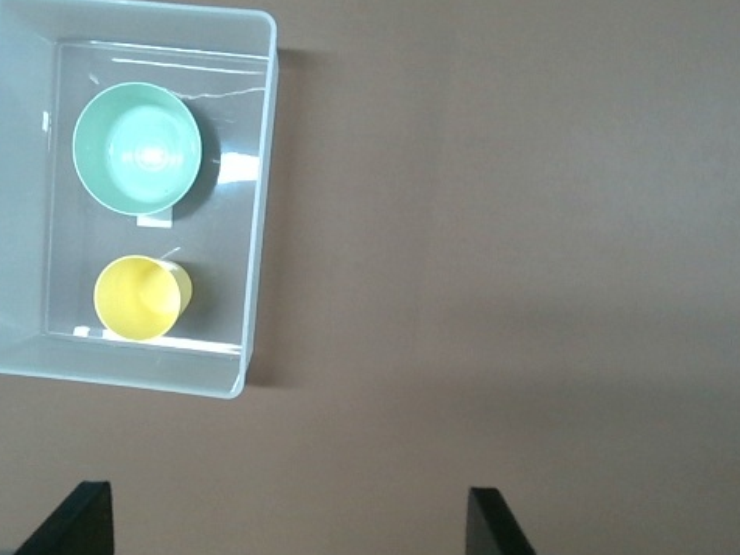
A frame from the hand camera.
**Question:** How far does the bowl lie from the point of view of this shot in millimetres? A rough figure will do. Write numbers in words. (Use "skip" if it's out of view.)
**Answer:** five hundred eighty-two millimetres

**Question:** Give the pixel coordinates of any cup. (Use "skip" if it's out of view.)
**Answer:** (139, 300)

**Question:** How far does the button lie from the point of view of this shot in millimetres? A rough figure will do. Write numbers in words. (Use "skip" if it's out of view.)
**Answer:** skip

